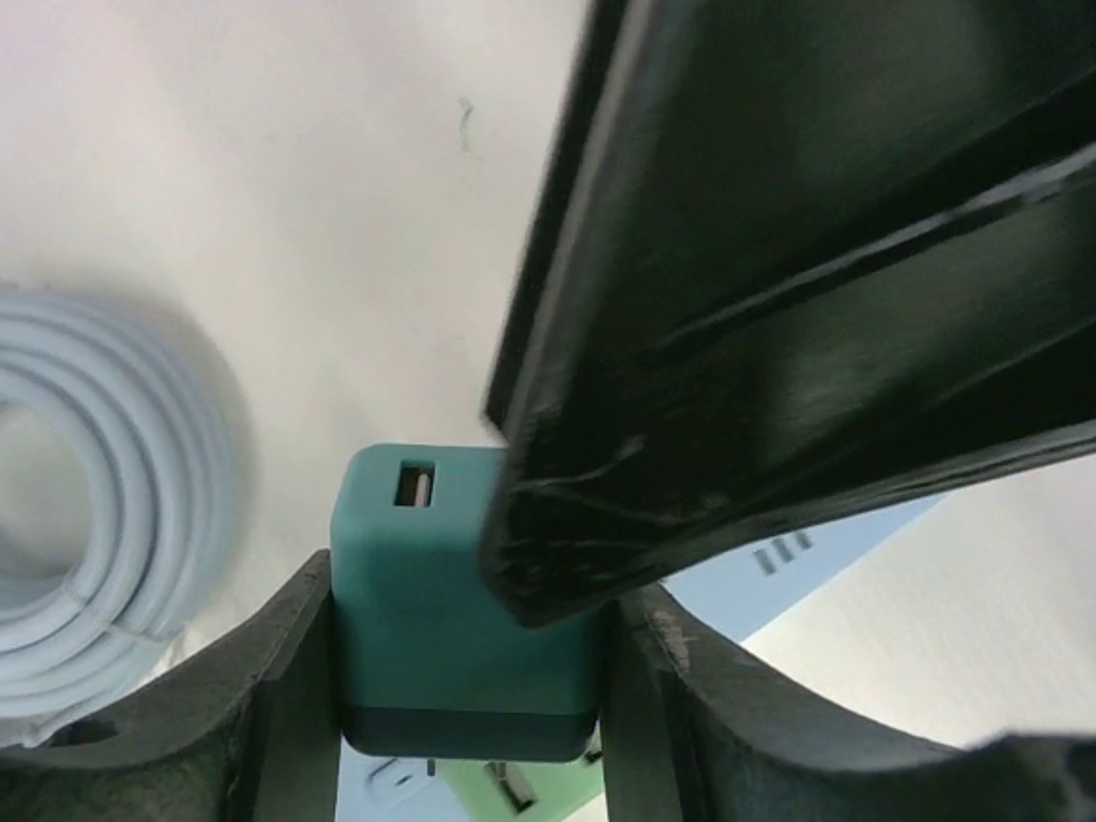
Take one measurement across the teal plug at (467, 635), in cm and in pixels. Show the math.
Actual span: about 4.6 cm
Endpoints: (467, 449), (467, 757)
Span in pixels = 757 - 449 = 308 px
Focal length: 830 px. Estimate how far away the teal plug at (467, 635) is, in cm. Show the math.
Distance from the camera = focal length * actual span / span in pixels = 830 * 4.6 / 308 = 12.4 cm
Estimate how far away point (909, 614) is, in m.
0.260
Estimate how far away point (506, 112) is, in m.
0.258
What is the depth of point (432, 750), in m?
0.124
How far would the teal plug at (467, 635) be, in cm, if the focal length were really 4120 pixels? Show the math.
Distance from the camera = focal length * actual span / span in pixels = 4120 * 4.6 / 308 = 61.5 cm
